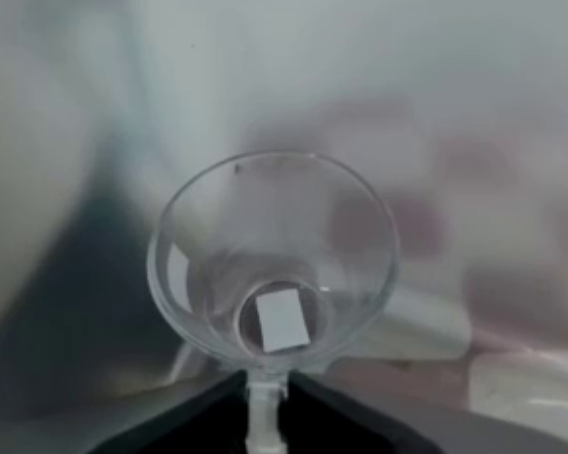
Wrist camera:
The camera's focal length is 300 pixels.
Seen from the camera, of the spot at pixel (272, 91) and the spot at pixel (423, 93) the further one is the spot at pixel (272, 91).
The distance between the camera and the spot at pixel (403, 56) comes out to 12.6 cm.
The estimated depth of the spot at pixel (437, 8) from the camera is 10.7 cm.
